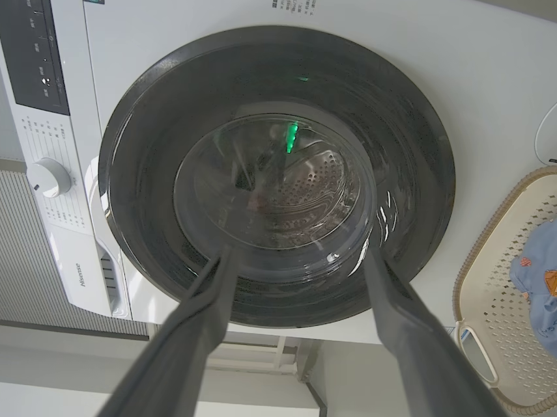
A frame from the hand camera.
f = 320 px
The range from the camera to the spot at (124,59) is 0.356 m.
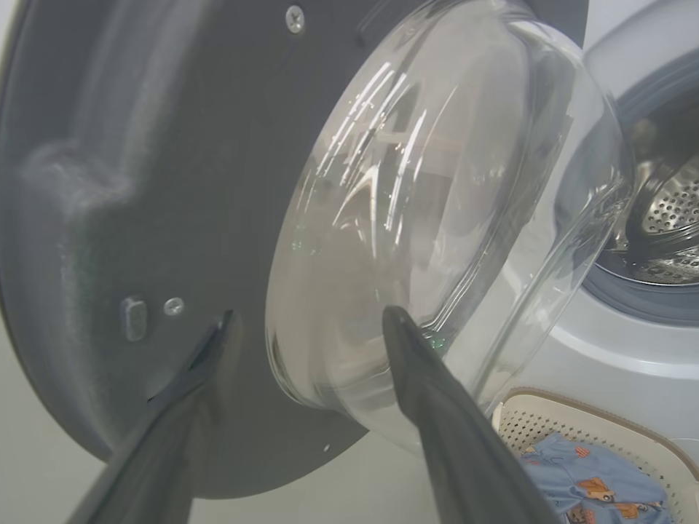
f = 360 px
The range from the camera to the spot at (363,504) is 0.534 m.
